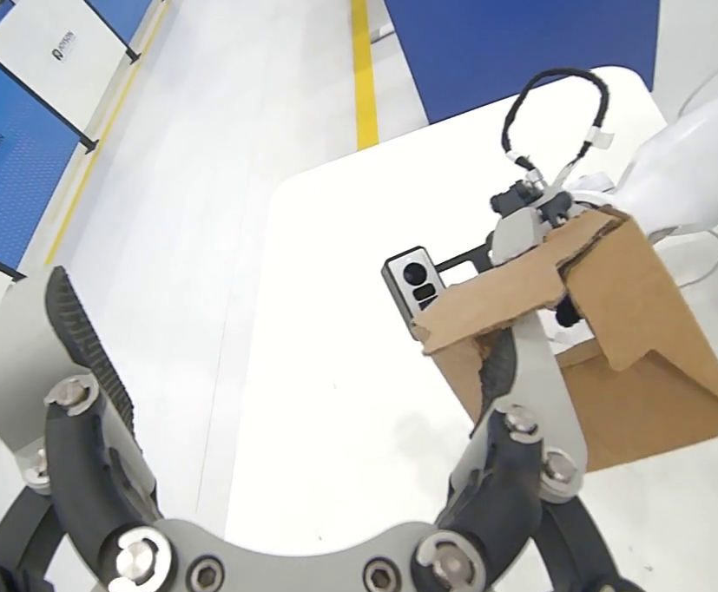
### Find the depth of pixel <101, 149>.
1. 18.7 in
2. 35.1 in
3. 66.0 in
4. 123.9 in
4

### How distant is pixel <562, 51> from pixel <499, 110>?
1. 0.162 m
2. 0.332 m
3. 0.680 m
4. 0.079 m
3

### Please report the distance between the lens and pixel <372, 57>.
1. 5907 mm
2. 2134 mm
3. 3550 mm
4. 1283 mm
2

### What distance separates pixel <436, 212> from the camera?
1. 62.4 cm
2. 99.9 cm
1

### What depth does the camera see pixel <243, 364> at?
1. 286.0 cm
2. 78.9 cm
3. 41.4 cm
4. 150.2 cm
4

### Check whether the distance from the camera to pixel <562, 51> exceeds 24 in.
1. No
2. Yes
2

